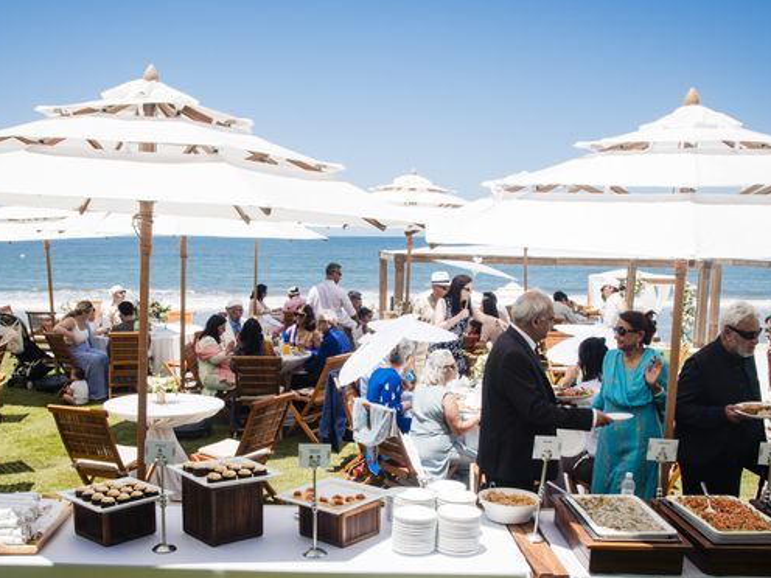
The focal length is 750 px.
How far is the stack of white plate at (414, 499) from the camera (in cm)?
360.5
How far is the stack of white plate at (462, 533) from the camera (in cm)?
336.3
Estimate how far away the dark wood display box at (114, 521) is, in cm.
349.0
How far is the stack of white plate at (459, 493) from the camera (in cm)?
363.3
